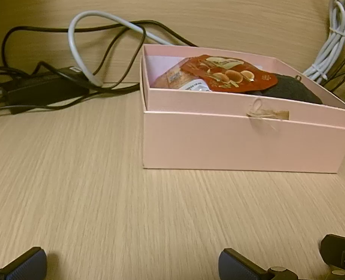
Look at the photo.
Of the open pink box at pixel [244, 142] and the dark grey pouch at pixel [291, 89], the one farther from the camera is the dark grey pouch.
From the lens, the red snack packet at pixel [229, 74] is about 23.9 centimetres away.
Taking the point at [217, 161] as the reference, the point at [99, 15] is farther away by 10.3 centimetres.
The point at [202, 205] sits 18.4 centimetres from the camera.
